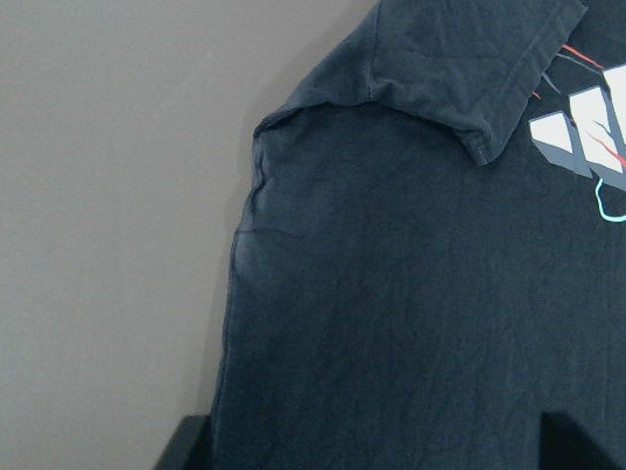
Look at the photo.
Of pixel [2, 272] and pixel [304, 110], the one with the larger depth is pixel [304, 110].
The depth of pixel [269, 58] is 335 mm.
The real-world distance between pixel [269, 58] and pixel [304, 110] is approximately 38 mm.
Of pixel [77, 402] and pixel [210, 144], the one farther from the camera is pixel [210, 144].
